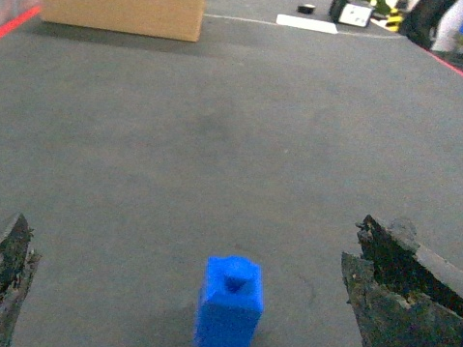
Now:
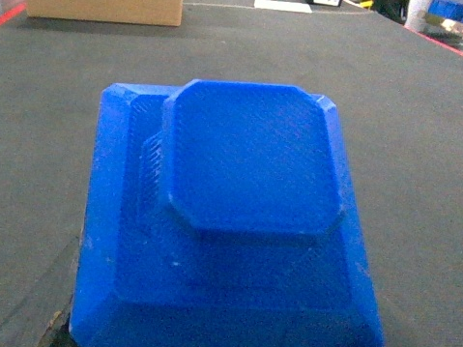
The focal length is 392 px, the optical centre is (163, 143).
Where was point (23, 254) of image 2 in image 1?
out of view
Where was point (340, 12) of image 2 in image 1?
[366, 34]
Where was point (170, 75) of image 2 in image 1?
[181, 101]
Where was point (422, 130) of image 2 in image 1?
[446, 187]
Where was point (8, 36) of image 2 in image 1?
[19, 42]
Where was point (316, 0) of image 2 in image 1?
[342, 19]
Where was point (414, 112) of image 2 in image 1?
[438, 163]
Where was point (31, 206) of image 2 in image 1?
hidden
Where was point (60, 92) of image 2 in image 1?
[63, 113]
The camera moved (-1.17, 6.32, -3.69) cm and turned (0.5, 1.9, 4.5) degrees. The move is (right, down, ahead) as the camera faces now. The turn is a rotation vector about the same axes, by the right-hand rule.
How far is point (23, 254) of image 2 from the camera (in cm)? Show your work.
Same point in image 1: out of view, so can't triangulate
Depth ≈ 37.9 cm
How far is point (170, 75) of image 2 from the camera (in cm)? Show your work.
Same point in image 1: (181, 101)
Lens distortion: small
With the camera's turn undone = (181, 101) rotated by (-0.5, -1.9, -4.5) degrees = (165, 104)
Parallax in y = 104 - 75 = 29 px
Pixels from centre = 104 - 143 = -39 px
Depth = (focal length * move down - pixels from centre * move ahead) / parallax = (392 * 6.32 - (-39) * (-3.69)) / 29 = (2477.44 - 143.91) / 29 = 2333.53 / 29 = 80.5 cm
